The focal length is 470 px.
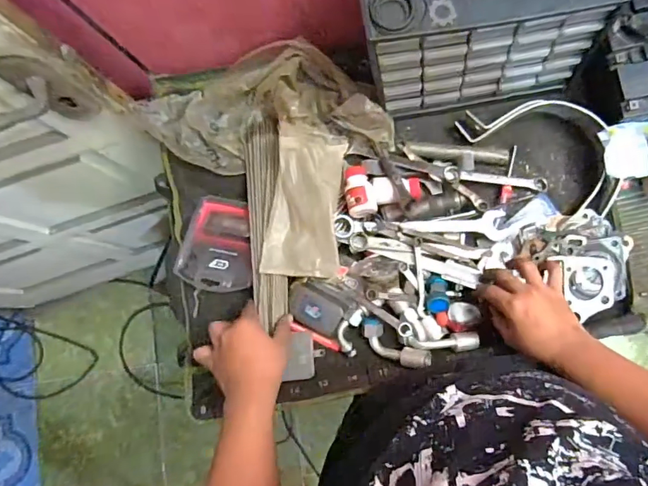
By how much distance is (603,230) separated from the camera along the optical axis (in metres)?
0.591

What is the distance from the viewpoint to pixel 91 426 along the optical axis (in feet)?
4.977

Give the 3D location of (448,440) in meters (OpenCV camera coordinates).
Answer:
(0.091, 0.144, 0.324)

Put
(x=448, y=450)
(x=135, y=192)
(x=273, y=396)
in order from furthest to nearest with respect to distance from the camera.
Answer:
(x=135, y=192), (x=273, y=396), (x=448, y=450)

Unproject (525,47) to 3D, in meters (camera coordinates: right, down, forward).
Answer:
(0.255, -0.246, 0.557)

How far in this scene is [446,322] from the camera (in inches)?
24.85

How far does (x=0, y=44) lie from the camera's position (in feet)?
1.906

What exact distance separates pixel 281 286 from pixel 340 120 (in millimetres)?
252

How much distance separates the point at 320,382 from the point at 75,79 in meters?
0.502

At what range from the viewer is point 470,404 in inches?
14.04

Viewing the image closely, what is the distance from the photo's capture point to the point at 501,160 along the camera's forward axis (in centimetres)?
66.8

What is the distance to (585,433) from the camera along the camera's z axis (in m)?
0.288

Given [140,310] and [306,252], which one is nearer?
[306,252]

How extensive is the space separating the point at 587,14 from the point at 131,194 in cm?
104.1

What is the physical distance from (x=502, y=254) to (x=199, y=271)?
0.436 metres

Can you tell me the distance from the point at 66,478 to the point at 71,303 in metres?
0.496

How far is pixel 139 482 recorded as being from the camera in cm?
145.5

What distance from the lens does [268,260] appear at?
671 mm

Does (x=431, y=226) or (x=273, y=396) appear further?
(x=431, y=226)

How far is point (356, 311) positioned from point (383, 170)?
210 millimetres

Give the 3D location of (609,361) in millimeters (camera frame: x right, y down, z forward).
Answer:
(315, 132, 463)

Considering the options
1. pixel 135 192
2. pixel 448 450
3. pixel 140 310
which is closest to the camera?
pixel 448 450

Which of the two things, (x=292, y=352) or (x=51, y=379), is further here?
(x=51, y=379)
